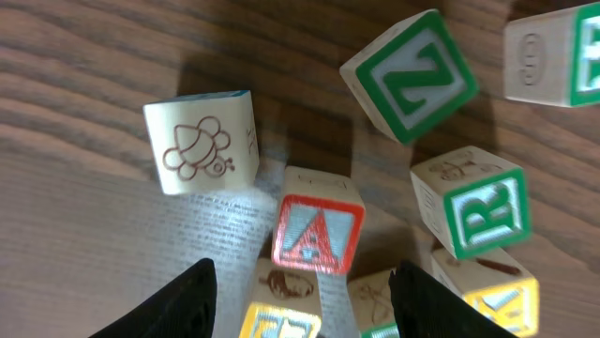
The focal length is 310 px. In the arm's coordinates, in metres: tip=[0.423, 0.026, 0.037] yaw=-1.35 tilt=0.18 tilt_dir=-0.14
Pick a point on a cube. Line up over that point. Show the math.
Cube: at (284, 299)
Spot straight below the gripper: (296, 251)
Gap right in the image ≈ -0.004 m
Gap up in the image ≈ -0.025 m
Image right, in the arm's axes = (cos(yaw), sin(yaw)) = (cos(-1.35), sin(-1.35)) = (0.219, -0.976)
Image up, in the arm's axes = (-sin(yaw), cos(yaw)) = (0.976, 0.219)
Move = gap right × image right + gap up × image up = -0.004 × (0.219, -0.976) + (-0.025) × (0.976, 0.219) = (-0.025, -0.002) m
Goal = tip + move = (0.423, 0.026) + (-0.025, -0.002) = (0.398, 0.024) m
Distance to move = √((-0.025)² + (-0.002)²) = 0.025 m
Lined up before the move (within 0.02 m)? 0.025 ≥ 0.02, so no
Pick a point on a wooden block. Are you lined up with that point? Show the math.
Wooden block: at (322, 207)
Spot straight below the gripper: (296, 251)
Gap right in the image ≈ 0.008 m
Gap up in the image ≈ 0.018 m
Image right, in the arm's axes = (cos(yaw), sin(yaw)) = (cos(-1.35), sin(-1.35)) = (0.219, -0.976)
Image up, in the arm's axes = (-sin(yaw), cos(yaw)) = (0.976, 0.219)
Move = gap right × image right + gap up × image up = 0.008 × (0.219, -0.976) + 0.018 × (0.976, 0.219) = (0.019, -0.004) m
Goal = tip + move = (0.423, 0.026) + (0.019, -0.004) = (0.442, 0.022) m
Distance to move = √(0.019² + (-0.004)²) = 0.019 m
Lined up (within 0.02 m)? 0.019 < 0.02, so yes
